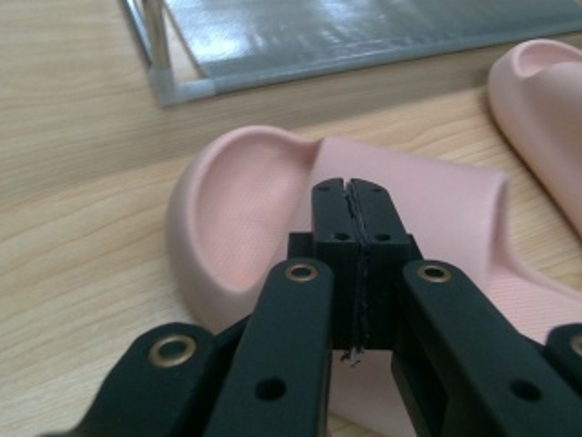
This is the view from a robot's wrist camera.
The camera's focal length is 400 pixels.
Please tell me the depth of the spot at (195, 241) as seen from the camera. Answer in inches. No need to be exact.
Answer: I'd estimate 6in.
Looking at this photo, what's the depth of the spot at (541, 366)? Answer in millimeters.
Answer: Approximately 52mm.
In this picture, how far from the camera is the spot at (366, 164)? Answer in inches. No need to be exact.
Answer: Around 6in.
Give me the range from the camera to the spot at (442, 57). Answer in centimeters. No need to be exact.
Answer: Looks like 32cm.
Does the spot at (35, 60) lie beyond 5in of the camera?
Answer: Yes.
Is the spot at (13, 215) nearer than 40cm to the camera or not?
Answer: Yes.
